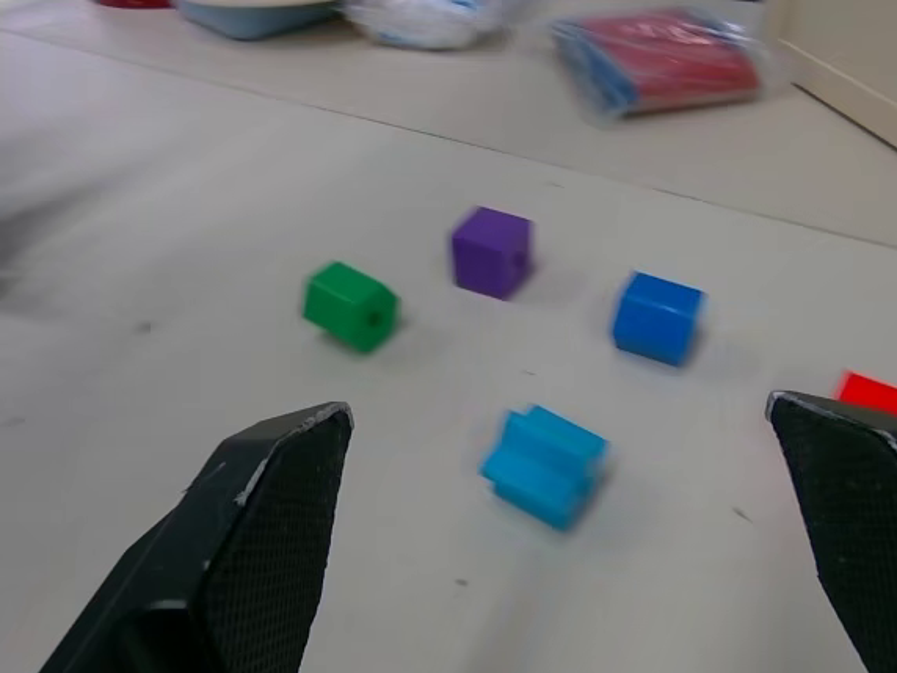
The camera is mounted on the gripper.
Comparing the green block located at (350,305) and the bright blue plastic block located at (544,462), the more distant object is the green block.
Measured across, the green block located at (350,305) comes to 0.039 meters.
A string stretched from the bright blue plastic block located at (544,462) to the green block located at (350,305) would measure 0.106 meters.
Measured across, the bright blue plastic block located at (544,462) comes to 0.033 meters.
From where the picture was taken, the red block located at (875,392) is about 0.195 meters away.
